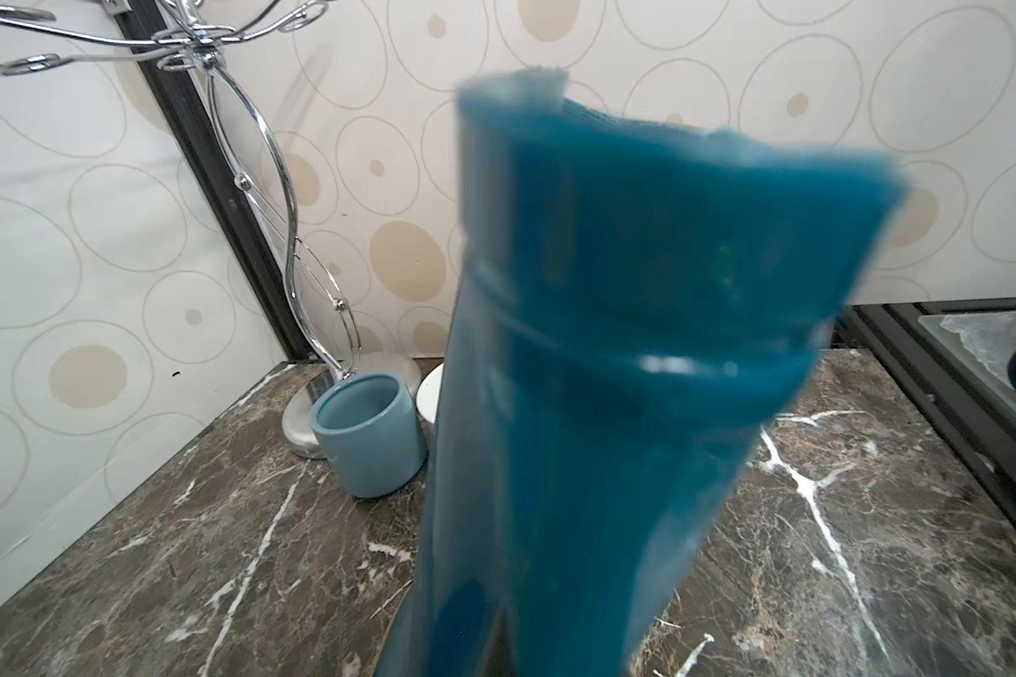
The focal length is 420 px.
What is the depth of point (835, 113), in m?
0.393
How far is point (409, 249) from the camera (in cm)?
53.8
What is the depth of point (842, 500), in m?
0.287
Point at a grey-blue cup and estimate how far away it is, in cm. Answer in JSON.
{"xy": [390, 442], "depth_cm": 32.9}
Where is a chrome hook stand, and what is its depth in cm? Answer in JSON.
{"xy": [189, 45], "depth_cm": 29.9}
